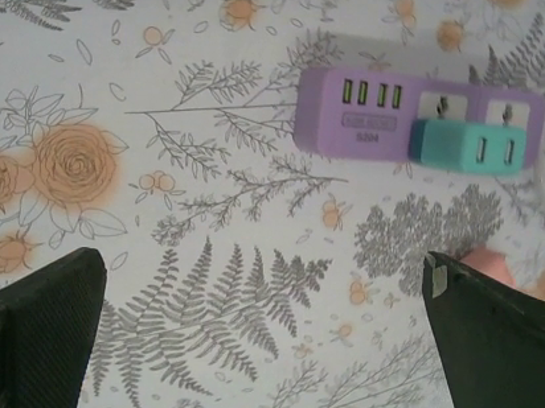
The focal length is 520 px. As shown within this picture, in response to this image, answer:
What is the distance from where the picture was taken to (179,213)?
0.947ft

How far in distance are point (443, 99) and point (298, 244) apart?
121mm

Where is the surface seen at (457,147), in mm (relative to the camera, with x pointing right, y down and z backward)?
(92, -28, -261)

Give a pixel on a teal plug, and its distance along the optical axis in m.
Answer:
(472,148), 0.258 m

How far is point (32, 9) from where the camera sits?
0.787ft

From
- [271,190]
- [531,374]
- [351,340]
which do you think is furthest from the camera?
[351,340]

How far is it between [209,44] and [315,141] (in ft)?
0.253

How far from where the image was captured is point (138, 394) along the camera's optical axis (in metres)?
0.304

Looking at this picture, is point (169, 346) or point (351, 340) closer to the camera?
point (169, 346)

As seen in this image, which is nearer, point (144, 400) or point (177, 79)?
point (177, 79)

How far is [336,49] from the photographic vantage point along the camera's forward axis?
0.302 m

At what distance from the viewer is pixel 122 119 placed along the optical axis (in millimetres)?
266

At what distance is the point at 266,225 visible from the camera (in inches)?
12.22

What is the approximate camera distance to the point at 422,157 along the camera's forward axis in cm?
28.5

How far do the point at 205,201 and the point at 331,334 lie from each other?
0.128 meters

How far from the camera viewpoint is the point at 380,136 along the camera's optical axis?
29.0 centimetres

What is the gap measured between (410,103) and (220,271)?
14.6cm

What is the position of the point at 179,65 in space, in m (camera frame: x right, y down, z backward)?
(-0.049, -0.073, -0.271)
